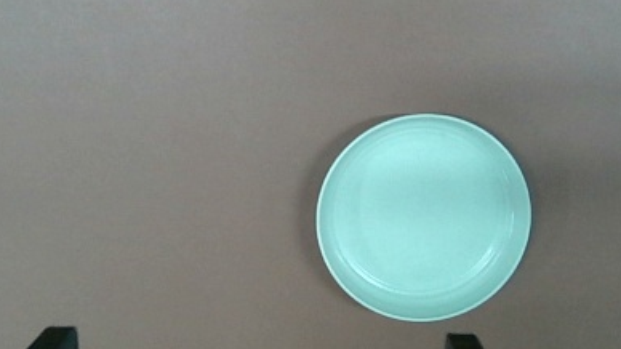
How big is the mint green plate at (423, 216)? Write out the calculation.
Actual size ~ 19.8 cm
Edges: (317, 217), (530, 217)
Size in pixels = 530 - 317 = 213 px
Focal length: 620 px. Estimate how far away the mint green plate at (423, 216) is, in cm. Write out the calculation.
Distance = focal length * actual size / size in pixels = 620 * 19.8 / 213 = 57.6 cm
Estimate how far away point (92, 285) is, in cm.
61.5
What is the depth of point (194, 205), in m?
0.60
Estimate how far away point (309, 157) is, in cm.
59.4
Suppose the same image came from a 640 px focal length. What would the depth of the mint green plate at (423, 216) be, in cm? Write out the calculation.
Distance = focal length * actual size / size in pixels = 640 * 19.8 / 213 = 59.5 cm
